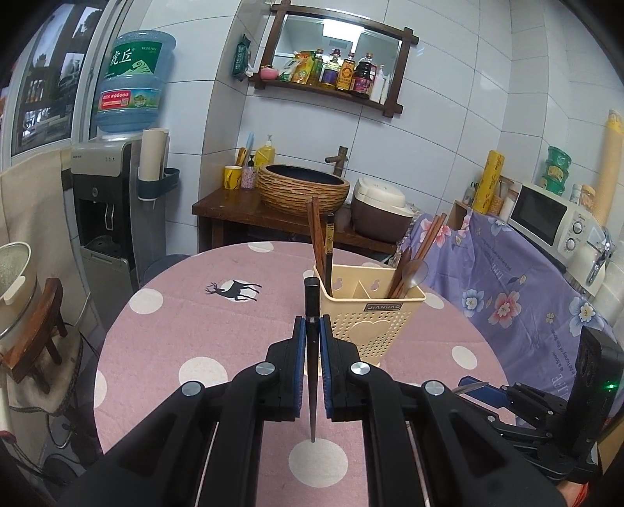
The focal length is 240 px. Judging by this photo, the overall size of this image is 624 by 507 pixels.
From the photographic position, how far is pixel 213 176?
93.2cm

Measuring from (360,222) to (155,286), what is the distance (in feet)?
2.241

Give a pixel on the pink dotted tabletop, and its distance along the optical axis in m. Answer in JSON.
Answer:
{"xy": [176, 332], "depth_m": 0.326}

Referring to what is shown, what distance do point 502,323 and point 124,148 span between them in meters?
1.409

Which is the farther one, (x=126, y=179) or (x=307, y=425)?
(x=126, y=179)

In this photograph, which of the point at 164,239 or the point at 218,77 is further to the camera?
the point at 164,239

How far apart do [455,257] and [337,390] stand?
969mm

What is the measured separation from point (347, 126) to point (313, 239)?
3.378 ft

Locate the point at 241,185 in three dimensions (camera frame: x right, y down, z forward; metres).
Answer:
(-0.339, -0.366, 1.075)

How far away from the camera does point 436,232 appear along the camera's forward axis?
309mm

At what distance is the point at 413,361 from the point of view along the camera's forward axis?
0.382 meters

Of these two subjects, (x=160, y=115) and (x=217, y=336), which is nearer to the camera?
(x=217, y=336)

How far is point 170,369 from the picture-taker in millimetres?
266

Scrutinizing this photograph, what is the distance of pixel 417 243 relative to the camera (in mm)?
862

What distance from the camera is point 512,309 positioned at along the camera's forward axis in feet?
2.121

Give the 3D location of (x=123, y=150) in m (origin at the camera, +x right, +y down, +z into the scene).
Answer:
(-0.561, -0.328, 0.483)

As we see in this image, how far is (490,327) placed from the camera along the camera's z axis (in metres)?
0.729

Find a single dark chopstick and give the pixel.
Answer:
(311, 351)

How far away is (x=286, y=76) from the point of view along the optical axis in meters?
0.858
